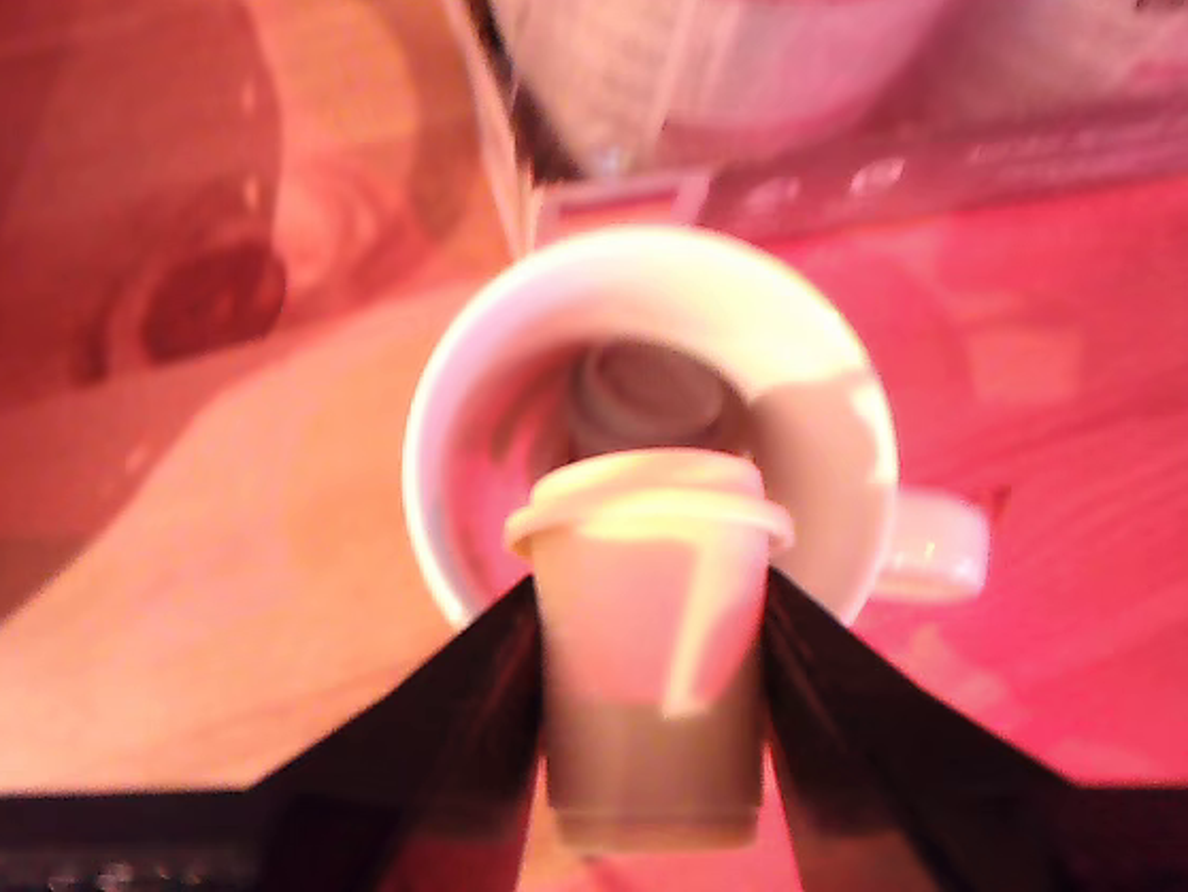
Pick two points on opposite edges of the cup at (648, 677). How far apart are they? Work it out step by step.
Actual size ≈ 4.2 cm
Edges: (648, 450), (648, 848)
Size in the image = 848 − 450 = 398 px
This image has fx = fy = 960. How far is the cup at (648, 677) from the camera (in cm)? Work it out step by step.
Depth = focal length × actual size / size in the image = 960 × 4.2 / 398 = 10.1 cm
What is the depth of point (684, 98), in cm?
18.3
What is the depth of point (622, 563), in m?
0.105
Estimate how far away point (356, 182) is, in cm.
24.8
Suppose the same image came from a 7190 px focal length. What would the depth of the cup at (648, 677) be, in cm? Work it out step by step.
Depth = focal length × actual size / size in the image = 7190 × 4.2 / 398 = 75.9 cm
